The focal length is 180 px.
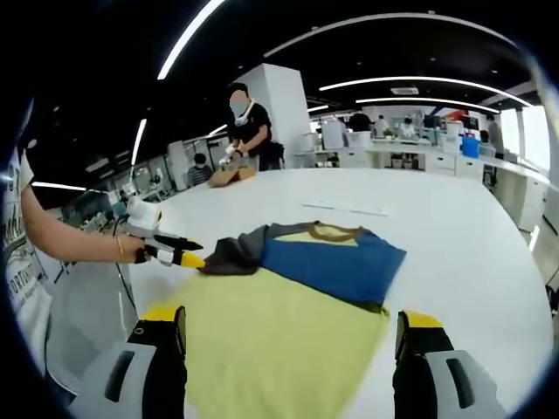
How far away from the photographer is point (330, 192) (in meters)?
0.698

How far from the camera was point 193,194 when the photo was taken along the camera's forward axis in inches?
52.35

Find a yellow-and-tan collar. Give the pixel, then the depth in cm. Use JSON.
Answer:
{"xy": [338, 233], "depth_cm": 40.3}

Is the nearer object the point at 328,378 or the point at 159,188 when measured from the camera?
the point at 328,378

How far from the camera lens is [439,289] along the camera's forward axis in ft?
0.664

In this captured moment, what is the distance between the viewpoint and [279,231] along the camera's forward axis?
46.5 cm

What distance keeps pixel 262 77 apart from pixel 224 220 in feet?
9.460

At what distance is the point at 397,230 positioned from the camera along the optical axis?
375mm

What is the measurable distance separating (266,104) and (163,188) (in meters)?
4.148

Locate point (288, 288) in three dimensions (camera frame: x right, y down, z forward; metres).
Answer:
(0.000, 0.102, 0.290)

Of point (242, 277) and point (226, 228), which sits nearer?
point (242, 277)

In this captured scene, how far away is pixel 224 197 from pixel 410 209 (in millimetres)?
870

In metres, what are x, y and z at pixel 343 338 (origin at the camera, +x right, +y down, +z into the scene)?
(0.067, 0.137, 0.189)

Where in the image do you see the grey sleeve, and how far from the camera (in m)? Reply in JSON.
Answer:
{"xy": [231, 255], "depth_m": 0.369}

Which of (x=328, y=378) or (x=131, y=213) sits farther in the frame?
(x=131, y=213)

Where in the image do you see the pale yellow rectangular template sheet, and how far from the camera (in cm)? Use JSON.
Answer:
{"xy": [271, 340], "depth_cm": 20.4}

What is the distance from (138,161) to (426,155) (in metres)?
6.610

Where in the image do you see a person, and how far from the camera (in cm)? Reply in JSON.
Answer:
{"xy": [249, 131], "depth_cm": 144.1}

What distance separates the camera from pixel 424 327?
6.8 cm

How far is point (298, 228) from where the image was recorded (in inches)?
18.29

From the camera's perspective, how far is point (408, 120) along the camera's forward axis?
430.8 cm
